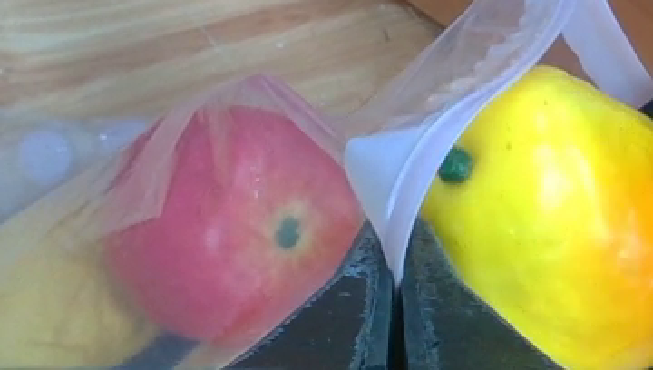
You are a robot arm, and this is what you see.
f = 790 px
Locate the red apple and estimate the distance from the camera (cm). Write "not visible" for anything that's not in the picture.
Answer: [231, 216], 24.1 centimeters
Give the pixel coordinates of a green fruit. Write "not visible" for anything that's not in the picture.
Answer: not visible
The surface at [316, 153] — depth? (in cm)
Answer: 24.9
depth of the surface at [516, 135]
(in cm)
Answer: 14.1
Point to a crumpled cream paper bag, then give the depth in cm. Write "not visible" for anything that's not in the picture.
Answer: not visible
